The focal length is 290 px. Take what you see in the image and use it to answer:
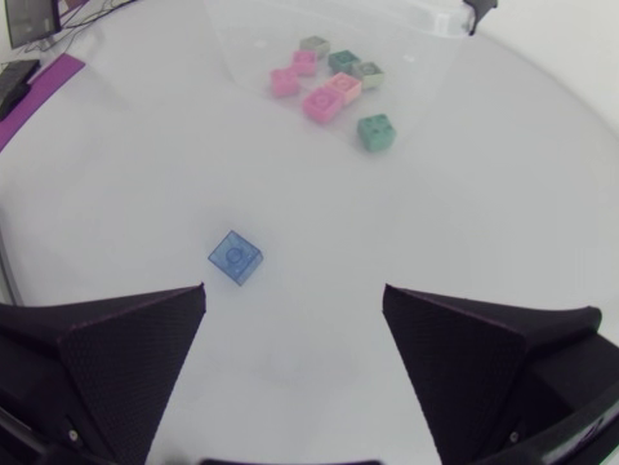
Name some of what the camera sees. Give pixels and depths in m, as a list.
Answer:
- blue brick [235,257]: 0.227 m

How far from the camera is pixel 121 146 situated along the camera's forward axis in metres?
0.31

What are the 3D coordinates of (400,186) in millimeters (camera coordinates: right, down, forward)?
(90, -45, 278)

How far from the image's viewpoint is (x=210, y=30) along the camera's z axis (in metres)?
0.42

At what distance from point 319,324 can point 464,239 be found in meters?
0.16

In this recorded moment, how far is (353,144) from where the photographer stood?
0.982ft

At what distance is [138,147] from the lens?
0.30m

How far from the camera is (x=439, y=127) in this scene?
1.028ft

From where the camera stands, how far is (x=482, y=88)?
35.4cm

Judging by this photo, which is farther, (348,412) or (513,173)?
(513,173)

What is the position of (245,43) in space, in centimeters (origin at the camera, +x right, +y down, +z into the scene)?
(-6.7, -20.1, 26.1)

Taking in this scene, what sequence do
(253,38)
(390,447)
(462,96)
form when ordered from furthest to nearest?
(462,96), (253,38), (390,447)

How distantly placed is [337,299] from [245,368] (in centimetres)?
9.3

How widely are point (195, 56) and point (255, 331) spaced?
0.42m

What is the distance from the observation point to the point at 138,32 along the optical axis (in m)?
0.46

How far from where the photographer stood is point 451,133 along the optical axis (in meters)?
0.31

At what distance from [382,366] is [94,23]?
1.09 meters

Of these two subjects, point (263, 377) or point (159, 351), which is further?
point (263, 377)
